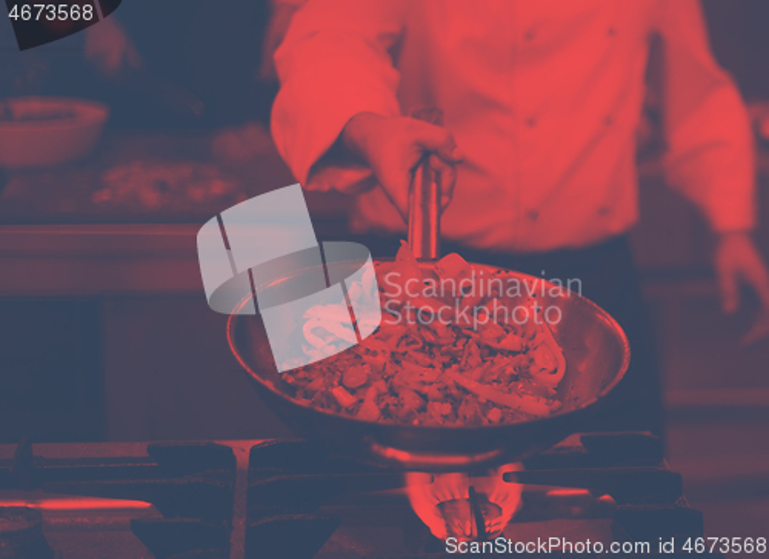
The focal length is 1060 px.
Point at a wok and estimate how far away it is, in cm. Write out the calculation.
Position in the image: (452, 444)
Edges: (271, 407), (622, 376)
Span in the image = √((622 − 271)² + (407 − 376)²) = 352 px
Real span ≈ 25.9 cm
Depth = focal length × real span ÷ span in the image = 1060 × 25.9 ÷ 352 = 78.0 cm
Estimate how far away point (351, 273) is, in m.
0.954
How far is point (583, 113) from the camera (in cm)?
124.3
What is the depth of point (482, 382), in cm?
86.0
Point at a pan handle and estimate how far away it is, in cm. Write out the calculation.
Position in the image: (425, 199)
Edges: (423, 259), (429, 108)
Span in the image = √((429 − 423)² + (259 − 108)²) = 151 px
Real span ≈ 13.1 cm
Depth = focal length × real span ÷ span in the image = 1060 × 13.1 ÷ 151 = 92.0 cm
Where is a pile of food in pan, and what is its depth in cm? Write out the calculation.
Position in the image: (439, 354)
Edges: (282, 376), (559, 348)
Span in the image = √((559 − 282)² + (376 − 348)²) = 278 px
Real span ≈ 23.0 cm
Depth = focal length × real span ÷ span in the image = 1060 × 23.0 ÷ 278 = 87.7 cm
